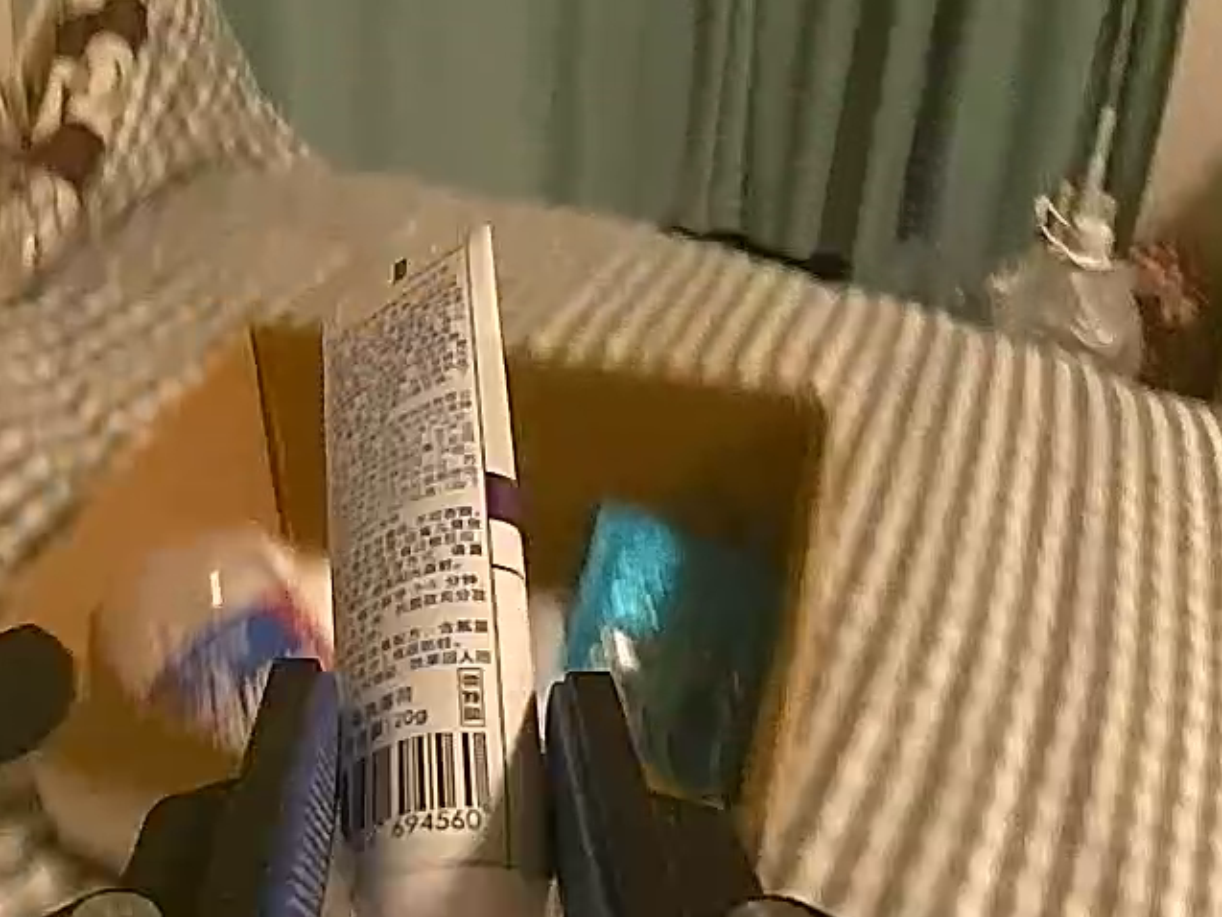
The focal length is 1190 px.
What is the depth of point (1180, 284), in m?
1.646
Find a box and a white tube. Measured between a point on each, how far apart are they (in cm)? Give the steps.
Box: at (724, 461), depth ≈ 41.0 cm
White tube: at (436, 668), depth ≈ 12.3 cm
Gap in the image plane ≈ 10.0 cm
Depth gap = 41.0 - 12.3 = 28.7 cm
Straight-line distance = sqrt(gap in the image plane^2 + depth gap^2) = sqrt(10.0^2 + 28.7^2) = 30.4 cm
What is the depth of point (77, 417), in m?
0.548
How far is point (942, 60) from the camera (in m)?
2.020
